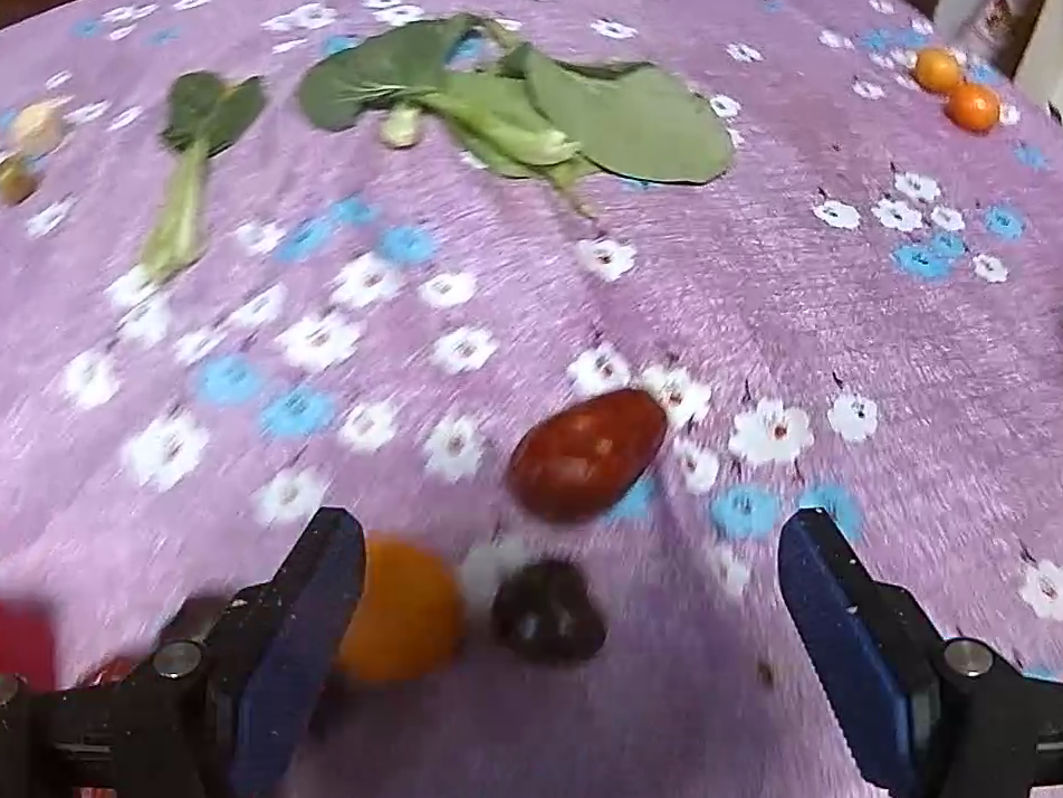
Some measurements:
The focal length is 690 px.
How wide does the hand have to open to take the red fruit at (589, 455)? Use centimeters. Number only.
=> 2.8
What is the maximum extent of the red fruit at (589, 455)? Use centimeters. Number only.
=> 4.9
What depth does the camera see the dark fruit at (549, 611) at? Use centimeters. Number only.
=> 15.0
